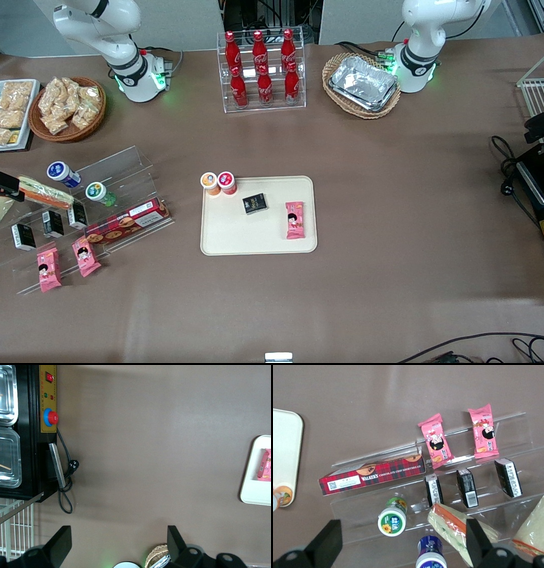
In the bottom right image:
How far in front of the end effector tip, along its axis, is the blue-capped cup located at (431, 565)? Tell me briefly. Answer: Close to 0.184 meters.
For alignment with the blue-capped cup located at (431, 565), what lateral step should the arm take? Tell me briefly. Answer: 0.030 meters to the right, more or less.
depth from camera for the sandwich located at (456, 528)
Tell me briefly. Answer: It's roughly 0.380 meters from the lens.
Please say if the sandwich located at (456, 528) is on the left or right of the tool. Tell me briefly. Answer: For the sandwich located at (456, 528), it's right.
